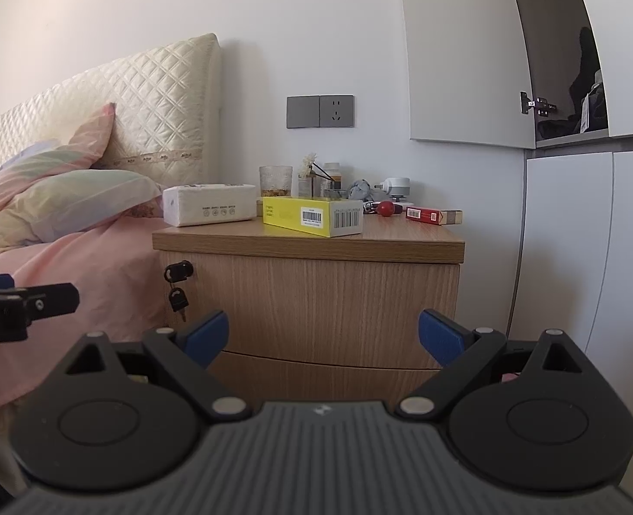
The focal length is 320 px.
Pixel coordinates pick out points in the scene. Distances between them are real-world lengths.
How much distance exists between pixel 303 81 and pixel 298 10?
0.226m

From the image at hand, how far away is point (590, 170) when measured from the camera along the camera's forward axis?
16.38 inches

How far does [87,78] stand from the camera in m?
0.706

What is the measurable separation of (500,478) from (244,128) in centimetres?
87.3

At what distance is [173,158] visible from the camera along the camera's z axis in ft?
2.264

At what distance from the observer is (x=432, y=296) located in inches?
14.00

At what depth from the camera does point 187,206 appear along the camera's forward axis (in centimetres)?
43.3

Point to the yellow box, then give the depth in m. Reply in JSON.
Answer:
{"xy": [312, 216], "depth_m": 0.371}

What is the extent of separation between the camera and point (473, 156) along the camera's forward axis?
2.360 feet

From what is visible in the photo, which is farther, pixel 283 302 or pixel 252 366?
pixel 252 366

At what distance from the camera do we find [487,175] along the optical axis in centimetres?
72.5

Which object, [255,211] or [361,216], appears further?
[255,211]

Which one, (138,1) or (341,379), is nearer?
(341,379)

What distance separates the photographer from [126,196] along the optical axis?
506mm

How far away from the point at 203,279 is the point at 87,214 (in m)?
0.261

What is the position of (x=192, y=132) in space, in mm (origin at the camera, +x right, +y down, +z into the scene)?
(-301, -297, 692)

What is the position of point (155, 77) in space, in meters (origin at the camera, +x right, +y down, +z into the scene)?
(-0.425, -0.458, 0.662)

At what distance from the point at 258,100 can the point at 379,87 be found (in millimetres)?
318
